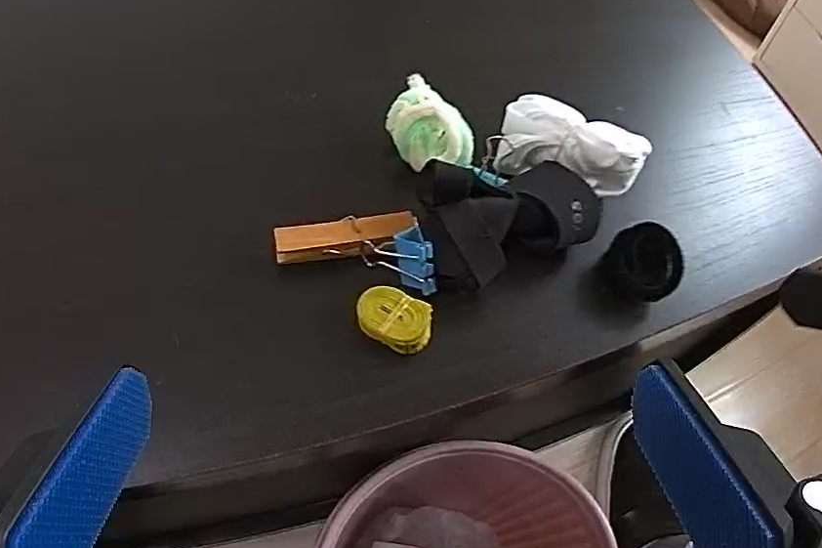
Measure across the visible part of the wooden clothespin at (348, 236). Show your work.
Physical size ~ 5.7 cm
Edge pixels: (273, 248), (408, 227)
Size in the image = sqrt((408 - 273)**2 + (248 - 227)**2) = 137 px
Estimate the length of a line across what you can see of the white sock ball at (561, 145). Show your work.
Physical size ~ 7.1 cm
Edge pixels: (500, 128), (641, 168)
Size in the image = sqrt((641 - 500)**2 + (168 - 128)**2) = 147 px
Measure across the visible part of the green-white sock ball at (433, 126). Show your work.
Physical size ~ 3.4 cm
Edge pixels: (403, 159), (453, 106)
Size in the image = sqrt((453 - 403)**2 + (159 - 106)**2) = 73 px
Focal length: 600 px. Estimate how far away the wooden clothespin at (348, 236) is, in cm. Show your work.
Distance = focal length * physical size / size in the image = 600 * 5.7 / 137 = 25.0 cm
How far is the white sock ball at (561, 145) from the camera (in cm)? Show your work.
Distance = focal length * physical size / size in the image = 600 * 7.1 / 147 = 29.0 cm
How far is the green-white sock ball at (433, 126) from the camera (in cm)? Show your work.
Distance = focal length * physical size / size in the image = 600 * 3.4 / 73 = 27.9 cm
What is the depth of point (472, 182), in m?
0.249
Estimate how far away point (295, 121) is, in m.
0.300
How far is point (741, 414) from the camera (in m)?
0.630
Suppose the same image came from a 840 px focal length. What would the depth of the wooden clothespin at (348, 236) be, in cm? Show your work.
Distance = focal length * physical size / size in the image = 840 * 5.7 / 137 = 34.9 cm
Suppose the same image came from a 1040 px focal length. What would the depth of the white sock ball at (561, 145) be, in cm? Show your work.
Distance = focal length * physical size / size in the image = 1040 * 7.1 / 147 = 50.2 cm
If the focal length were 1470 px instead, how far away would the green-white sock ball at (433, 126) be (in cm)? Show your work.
Distance = focal length * physical size / size in the image = 1470 * 3.4 / 73 = 68.5 cm
